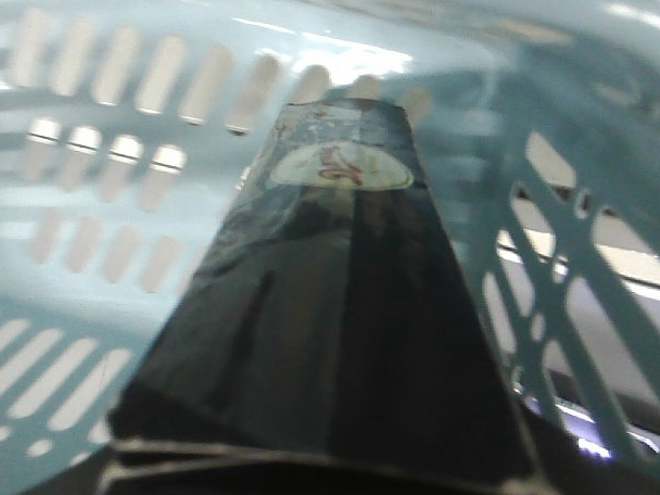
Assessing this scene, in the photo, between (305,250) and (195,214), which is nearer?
(305,250)

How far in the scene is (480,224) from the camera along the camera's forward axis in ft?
0.696

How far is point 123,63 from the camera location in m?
0.199

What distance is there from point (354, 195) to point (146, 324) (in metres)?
0.169

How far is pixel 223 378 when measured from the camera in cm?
6.7

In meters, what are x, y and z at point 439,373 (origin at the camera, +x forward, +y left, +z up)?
(0.071, -0.014, -0.017)

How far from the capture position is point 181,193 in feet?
0.722

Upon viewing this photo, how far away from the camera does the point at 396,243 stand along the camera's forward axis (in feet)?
0.292

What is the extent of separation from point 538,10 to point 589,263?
0.077 metres

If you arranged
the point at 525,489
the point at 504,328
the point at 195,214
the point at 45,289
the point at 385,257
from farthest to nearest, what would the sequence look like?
the point at 45,289
the point at 195,214
the point at 504,328
the point at 385,257
the point at 525,489

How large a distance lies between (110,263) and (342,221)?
175 mm

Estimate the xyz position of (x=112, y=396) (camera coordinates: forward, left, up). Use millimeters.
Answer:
(251, 100, -69)

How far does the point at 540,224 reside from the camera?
0.170 metres

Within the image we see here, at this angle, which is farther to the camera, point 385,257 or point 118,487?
point 385,257

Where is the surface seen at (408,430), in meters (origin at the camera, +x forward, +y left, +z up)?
(0.066, -0.010, -0.022)

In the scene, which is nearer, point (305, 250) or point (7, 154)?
point (305, 250)

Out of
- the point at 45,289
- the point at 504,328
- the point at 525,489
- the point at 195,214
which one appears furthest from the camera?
the point at 45,289

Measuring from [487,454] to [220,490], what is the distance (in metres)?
0.032

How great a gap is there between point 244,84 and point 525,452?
0.551 feet

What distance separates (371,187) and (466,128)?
0.375 feet

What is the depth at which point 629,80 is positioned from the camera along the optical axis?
0.095 metres

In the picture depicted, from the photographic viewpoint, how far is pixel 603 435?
131 millimetres

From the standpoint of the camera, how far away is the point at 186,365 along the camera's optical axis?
0.220 feet
